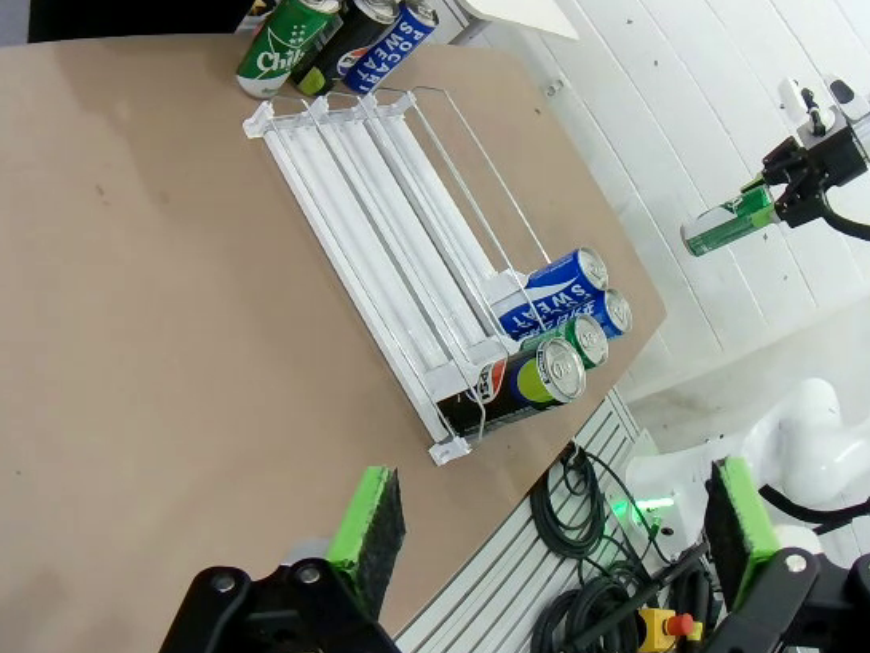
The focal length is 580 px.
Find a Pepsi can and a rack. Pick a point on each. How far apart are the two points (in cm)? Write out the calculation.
Pepsi can: pixel (570, 281), depth ≈ 58.3 cm
Rack: pixel (414, 267), depth ≈ 59.4 cm
Difference in the image plane ≈ 16.1 cm
Depth difference = 59.4 − 58.3 = 1.1 cm
Straight-line distance = √(difference in the image plane² + depth difference²) = √(16.1² + 1.1²) = 16.1 cm
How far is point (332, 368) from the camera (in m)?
0.483
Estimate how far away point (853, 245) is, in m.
1.605
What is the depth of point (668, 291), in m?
2.041
